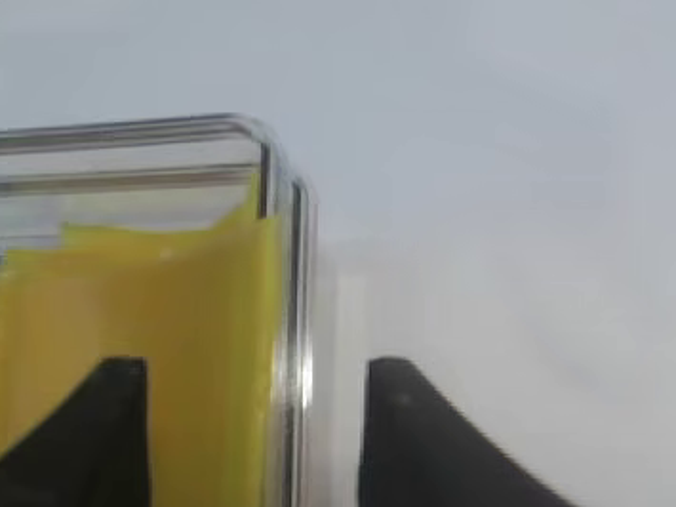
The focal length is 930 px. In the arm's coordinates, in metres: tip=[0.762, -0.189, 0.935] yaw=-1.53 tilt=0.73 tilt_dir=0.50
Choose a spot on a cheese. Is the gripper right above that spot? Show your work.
Cheese: at (183, 380)
Spot straight below the gripper: (412, 453)
Error right in the picture ≈ -0.033 m
Error up in the picture ≈ 0.011 m
Picture right, in the arm's axes = (cos(yaw), sin(yaw)) = (cos(-1.53), sin(-1.53)) = (0.041, -0.999)
Picture up, in the arm's axes = (-sin(yaw), cos(yaw)) = (0.999, 0.041)
Move = error right × picture right + error up × picture up = -0.033 × (0.041, -0.999) + 0.011 × (0.999, 0.041) = (0.010, 0.033) m
New position = tip + move = (0.762, -0.189) + (0.010, 0.033) = (0.772, -0.156) m
Distance to move = √(0.010² + 0.033²) = 0.034 m
Lined up (within 0.02 m)? 0.034 ≥ 0.02, so no
